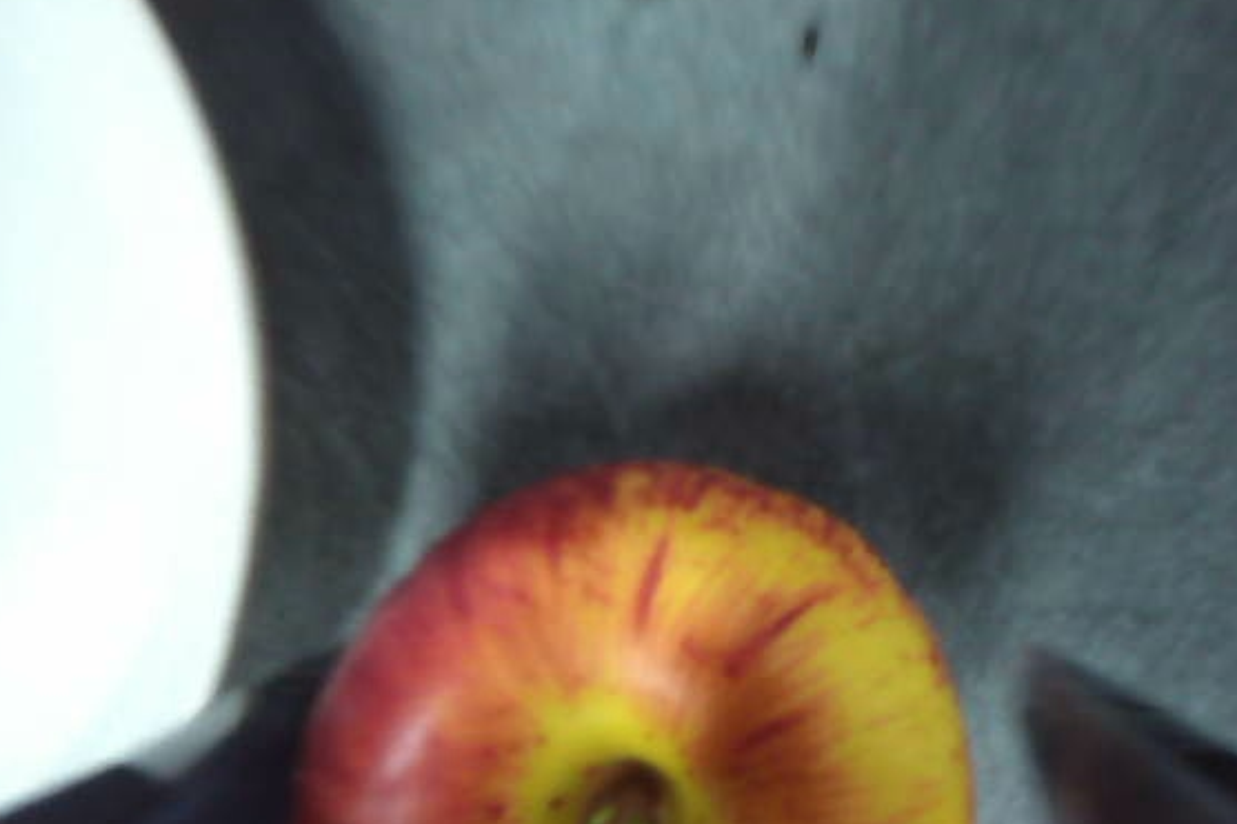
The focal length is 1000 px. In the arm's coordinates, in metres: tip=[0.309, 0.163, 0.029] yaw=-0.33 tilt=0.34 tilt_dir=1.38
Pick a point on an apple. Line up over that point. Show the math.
Apple: at (647, 709)
Where the gripper would land: (691, 672)
Gap right in the image ≈ -0.002 m
Gap up in the image ≈ 0.007 m (measured parallel to the ground, though from here the point appears below the landing spot)
Image right, in the arm's axes = (cos(yaw), sin(yaw)) = (cos(-0.33), sin(-0.33)) = (0.946, -0.324)
Image up, in the arm's axes = (-sin(yaw), cos(yaw)) = (0.324, 0.946)
Move = gap right × image right + gap up × image up = -0.002 × (0.946, -0.324) + 0.007 × (0.324, 0.946) = (0.000, 0.007) m
Target = tip + move = (0.309, 0.163) + (0.000, 0.007) = (0.309, 0.170) m
Length of the move = √(0.000² + 0.007²) = 0.007 m
Lined up to begin with (within 0.02 m)? 0.007 < 0.02, so yes
